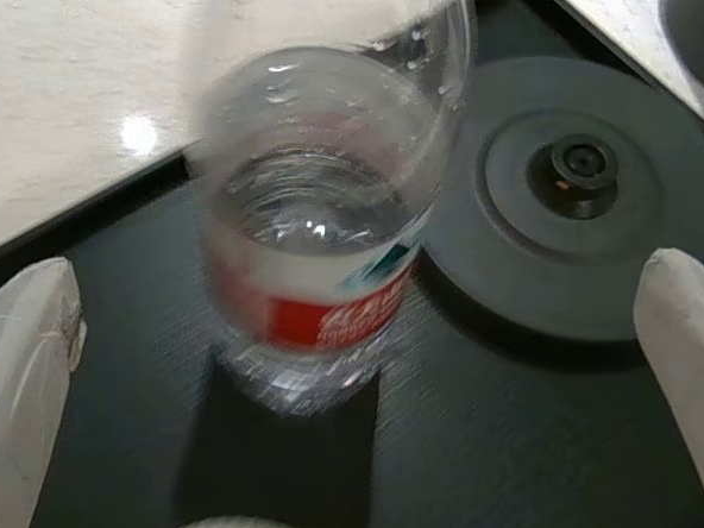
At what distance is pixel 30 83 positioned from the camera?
0.366m

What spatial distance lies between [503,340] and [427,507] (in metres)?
0.074

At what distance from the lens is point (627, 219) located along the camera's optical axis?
1.073 feet

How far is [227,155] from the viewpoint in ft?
0.546

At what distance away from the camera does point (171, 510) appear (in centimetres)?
26.5

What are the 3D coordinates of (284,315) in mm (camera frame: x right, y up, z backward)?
(-18, -14, -209)

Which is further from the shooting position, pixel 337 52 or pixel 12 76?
pixel 12 76

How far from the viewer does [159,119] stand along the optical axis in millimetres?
362

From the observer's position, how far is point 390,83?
0.526ft

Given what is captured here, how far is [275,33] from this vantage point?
0.148 metres

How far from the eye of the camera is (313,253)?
18.7 centimetres

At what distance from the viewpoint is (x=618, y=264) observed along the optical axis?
317mm

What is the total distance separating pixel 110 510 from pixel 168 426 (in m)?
0.037

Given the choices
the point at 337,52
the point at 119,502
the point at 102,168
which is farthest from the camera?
the point at 102,168

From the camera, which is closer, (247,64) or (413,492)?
(247,64)

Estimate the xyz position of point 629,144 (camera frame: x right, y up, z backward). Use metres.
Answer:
(0.118, 0.050, -0.346)

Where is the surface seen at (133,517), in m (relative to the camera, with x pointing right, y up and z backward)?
(-0.077, -0.089, -0.262)

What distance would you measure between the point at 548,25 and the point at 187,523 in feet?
0.953

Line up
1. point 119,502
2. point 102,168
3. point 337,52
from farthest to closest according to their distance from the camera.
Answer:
point 102,168 → point 119,502 → point 337,52

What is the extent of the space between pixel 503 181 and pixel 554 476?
12.0 centimetres

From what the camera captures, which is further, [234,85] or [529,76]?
[529,76]

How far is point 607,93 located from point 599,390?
137mm

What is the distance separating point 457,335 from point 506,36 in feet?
0.536
